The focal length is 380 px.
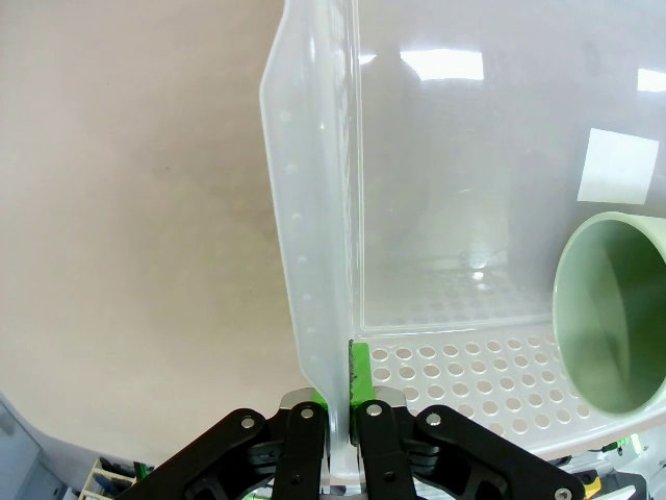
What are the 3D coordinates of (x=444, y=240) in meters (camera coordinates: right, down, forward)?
(0.055, -0.007, 0.178)

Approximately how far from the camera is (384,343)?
0.205m

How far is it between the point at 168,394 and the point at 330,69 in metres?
0.252

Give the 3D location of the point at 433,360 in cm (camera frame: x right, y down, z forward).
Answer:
(5.1, 5.3, 18.0)

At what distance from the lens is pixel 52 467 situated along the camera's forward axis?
110.74 inches

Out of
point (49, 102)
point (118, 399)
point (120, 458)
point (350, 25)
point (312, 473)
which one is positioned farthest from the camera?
point (120, 458)

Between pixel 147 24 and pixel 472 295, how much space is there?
0.210 meters

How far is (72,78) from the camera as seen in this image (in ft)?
0.459

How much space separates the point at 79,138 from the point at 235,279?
0.114 metres

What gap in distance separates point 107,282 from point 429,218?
0.625 feet

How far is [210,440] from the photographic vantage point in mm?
87

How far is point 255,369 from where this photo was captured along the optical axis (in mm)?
232

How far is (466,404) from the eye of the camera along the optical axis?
0.526 feet

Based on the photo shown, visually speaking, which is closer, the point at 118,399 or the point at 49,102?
the point at 49,102

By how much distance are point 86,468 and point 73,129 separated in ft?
12.536

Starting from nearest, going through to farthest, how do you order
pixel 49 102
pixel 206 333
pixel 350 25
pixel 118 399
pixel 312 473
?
pixel 312 473
pixel 350 25
pixel 49 102
pixel 206 333
pixel 118 399

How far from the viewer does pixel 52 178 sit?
0.556 ft

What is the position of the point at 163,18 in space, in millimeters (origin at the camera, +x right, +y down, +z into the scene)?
(-72, -101, 127)

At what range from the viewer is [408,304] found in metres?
0.200

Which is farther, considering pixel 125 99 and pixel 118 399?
pixel 118 399

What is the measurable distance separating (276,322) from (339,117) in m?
0.119

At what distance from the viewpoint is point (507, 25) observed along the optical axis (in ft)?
0.391

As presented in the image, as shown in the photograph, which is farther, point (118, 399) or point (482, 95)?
point (118, 399)
